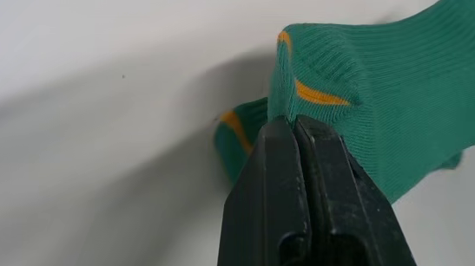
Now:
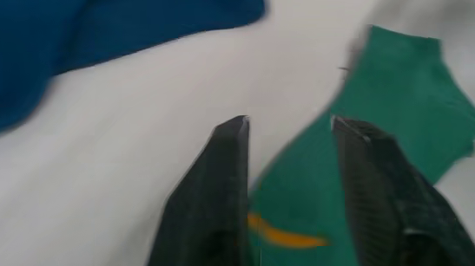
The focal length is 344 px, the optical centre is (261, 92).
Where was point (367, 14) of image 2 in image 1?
[403, 11]
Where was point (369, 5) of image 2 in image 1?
[407, 5]
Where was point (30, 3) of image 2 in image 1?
out of view
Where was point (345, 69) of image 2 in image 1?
hidden
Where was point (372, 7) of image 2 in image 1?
[409, 8]
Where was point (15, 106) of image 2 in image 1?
out of view
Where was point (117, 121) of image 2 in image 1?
out of view
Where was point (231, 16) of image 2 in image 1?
out of view
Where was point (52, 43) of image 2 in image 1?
out of view
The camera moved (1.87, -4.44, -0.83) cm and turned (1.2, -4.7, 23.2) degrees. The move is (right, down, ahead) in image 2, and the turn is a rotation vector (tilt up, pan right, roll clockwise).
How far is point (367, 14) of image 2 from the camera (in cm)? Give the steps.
Match in image 1: (403, 11)
Lens distortion: small
Without the rotation = (403, 11) rotated by (-1.2, 4.7, -23.2) degrees = (392, -41)
Parallax in y = -41 - 14 = -55 px
Pixels from centre = -41 - 92 = -133 px
Depth = (focal length * move down - pixels from centre * move ahead) / parallax = (344 * (-4.44) - (-133) * (-0.83)) / (-55) = (-1527.36 - 110.39) / (-55) = -1637.75 / (-55) = 29.8 cm
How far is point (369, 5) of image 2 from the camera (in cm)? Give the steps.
Match in image 1: (407, 5)
Lens distortion: small
Without the rotation = (407, 5) rotated by (-1.2, 4.7, -23.2) degrees = (393, -48)
Parallax in y = -48 - 5 = -53 px
Pixels from centre = -48 - 92 = -140 px
Depth = (focal length * move down - pixels from centre * move ahead) / parallax = (344 * (-4.44) - (-140) * (-0.83)) / (-53) = (-1527.36 - 116.2) / (-53) = -1643.56 / (-53) = 31.0 cm
